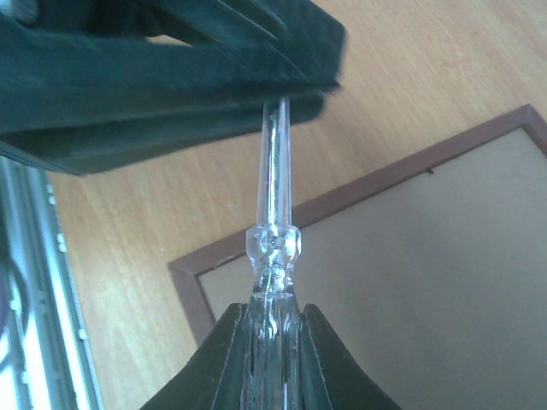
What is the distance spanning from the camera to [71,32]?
71mm

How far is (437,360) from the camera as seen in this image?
0.228m

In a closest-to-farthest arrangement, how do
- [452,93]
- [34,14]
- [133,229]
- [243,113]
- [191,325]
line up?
[34,14] → [243,113] → [191,325] → [133,229] → [452,93]

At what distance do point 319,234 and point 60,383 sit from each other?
0.669 ft

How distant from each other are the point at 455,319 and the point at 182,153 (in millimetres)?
243

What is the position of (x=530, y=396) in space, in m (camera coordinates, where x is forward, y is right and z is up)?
(0.222, 0.172, -0.129)

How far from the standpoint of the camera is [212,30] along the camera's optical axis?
94 mm

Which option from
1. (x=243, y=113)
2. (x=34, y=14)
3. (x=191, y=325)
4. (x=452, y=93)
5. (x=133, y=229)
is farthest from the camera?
(x=452, y=93)

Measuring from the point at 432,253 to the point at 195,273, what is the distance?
178 mm

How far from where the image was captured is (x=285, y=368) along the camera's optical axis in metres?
0.078

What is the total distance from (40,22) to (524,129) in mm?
364

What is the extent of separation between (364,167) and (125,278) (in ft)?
0.676

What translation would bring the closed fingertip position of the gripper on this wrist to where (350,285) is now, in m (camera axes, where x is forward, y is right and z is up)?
(0.149, 0.057, -0.027)

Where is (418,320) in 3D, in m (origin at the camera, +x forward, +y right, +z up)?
(0.237, 0.104, -0.084)

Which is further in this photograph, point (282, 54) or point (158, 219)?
point (158, 219)

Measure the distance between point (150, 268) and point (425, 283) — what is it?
20.2cm

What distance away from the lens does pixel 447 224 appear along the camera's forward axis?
10.39 inches

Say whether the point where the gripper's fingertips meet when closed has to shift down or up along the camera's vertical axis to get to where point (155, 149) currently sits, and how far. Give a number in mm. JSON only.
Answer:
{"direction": "up", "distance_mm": 49}

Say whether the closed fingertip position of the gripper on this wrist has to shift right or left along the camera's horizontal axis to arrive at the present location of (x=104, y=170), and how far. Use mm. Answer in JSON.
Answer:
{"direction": "left", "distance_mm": 52}

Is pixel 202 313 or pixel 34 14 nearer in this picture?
pixel 34 14

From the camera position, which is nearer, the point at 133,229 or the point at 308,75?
the point at 308,75

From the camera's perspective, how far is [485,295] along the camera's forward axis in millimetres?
245

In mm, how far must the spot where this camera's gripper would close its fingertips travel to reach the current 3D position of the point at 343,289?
159

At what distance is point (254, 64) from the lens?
0.069m

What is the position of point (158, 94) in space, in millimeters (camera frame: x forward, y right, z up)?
(66, -22, 21)

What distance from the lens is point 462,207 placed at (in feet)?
0.885

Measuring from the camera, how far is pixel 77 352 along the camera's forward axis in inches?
8.95
